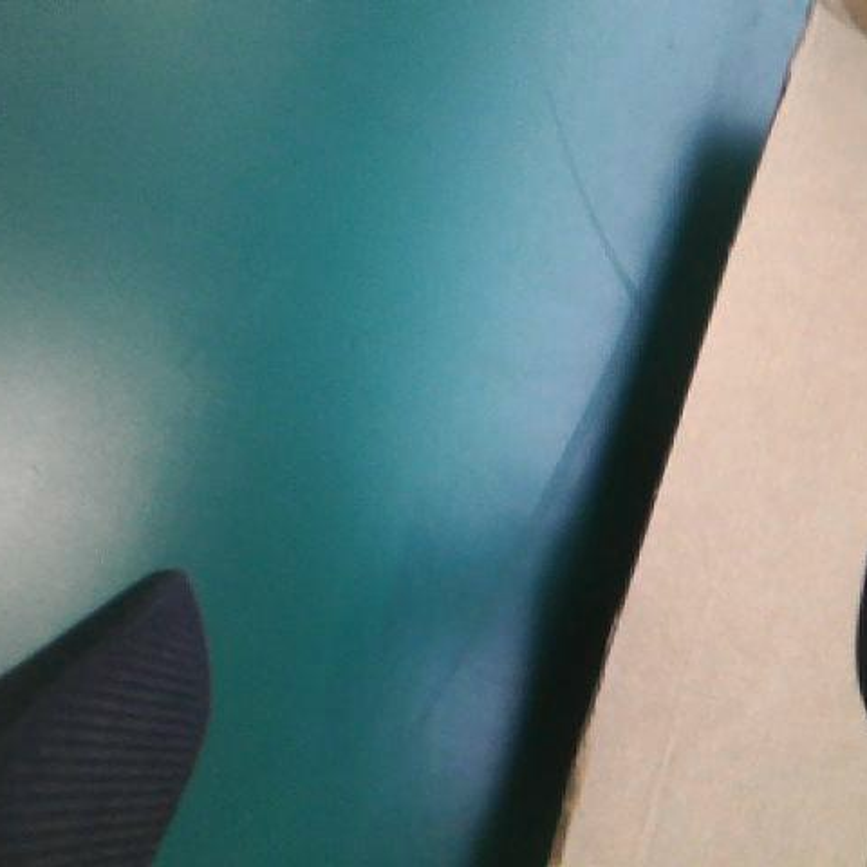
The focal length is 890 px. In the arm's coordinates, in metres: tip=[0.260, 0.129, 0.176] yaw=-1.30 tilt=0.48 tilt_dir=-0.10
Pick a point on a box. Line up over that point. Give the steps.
Box: pixel (799, 508)
Spot straight below the gripper: (448, 552)
Offset right in the image ≈ 0.097 m
Offset up in the image ≈ 0.007 m
Image right, in the arm's axes = (cos(yaw), sin(yaw)) = (cos(-1.30), sin(-1.30)) = (0.267, -0.964)
Image up, in the arm's axes = (-sin(yaw), cos(yaw)) = (0.964, 0.267)
Move = offset right × image right + offset up × image up = 0.097 × (0.267, -0.964) + 0.007 × (0.964, 0.267) = (0.033, -0.092) m
New position = tip + move = (0.260, 0.129) + (0.033, -0.092) = (0.293, 0.037) m
Length of the move = √(0.033² + (-0.092)²) = 0.098 m
Lined up to begin with (within 0.02 m)? 0.098 ≥ 0.02, so no
